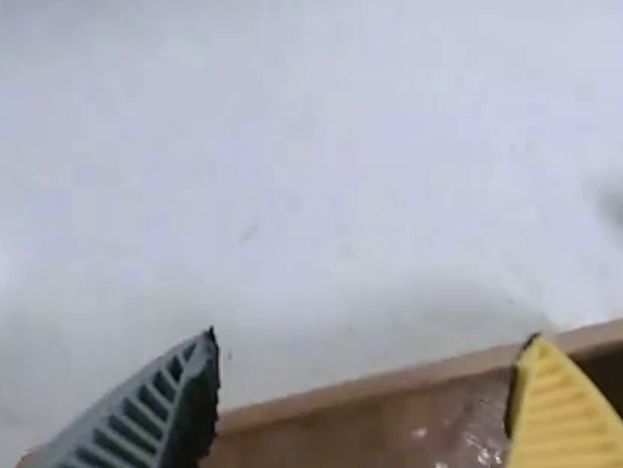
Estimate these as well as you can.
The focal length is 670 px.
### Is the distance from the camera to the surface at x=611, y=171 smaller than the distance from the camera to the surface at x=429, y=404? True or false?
false

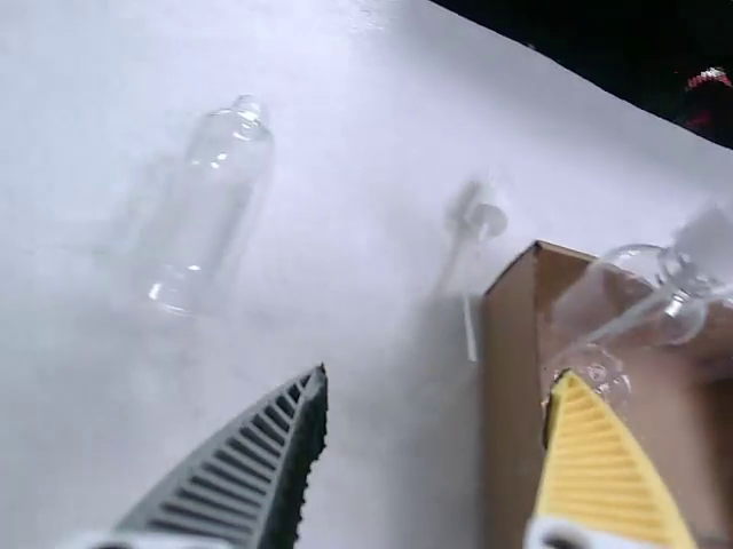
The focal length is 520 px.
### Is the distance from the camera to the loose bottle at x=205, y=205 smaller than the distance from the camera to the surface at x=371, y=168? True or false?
true

